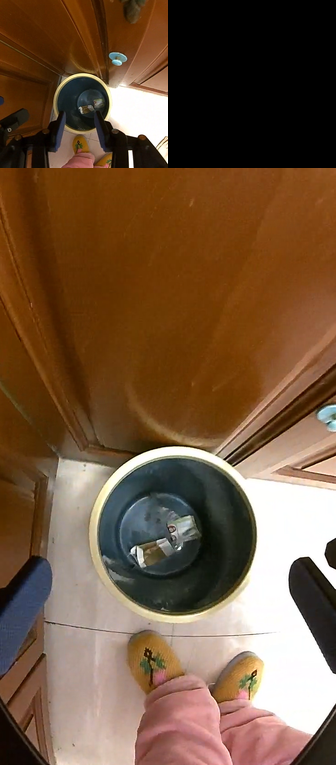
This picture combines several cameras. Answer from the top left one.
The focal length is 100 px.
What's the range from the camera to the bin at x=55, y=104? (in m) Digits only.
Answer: 0.386
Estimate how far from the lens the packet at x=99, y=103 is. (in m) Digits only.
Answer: 0.562
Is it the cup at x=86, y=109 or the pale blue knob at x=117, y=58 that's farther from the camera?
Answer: cup
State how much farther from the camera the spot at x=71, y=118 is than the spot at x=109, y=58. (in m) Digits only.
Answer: 0.265
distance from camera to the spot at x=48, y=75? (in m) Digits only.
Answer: 0.502
